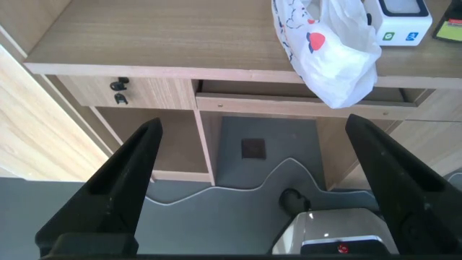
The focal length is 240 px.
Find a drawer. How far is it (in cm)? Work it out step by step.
Position in the image: (151, 92)
Endpoints: (69, 90), (194, 94)
Size in the image = sqrt((194 - 69)^2 + (94 - 90)^2) = 125 px
Actual size ≈ 26.8 cm
Distance from the camera = focal length * actual size / size in the image = 240 * 26.8 / 125 = 51.5 cm
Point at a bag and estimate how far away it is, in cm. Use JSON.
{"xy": [326, 37], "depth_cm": 31.5}
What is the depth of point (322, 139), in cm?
103.7
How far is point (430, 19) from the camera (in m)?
0.42
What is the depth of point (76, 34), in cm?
47.6
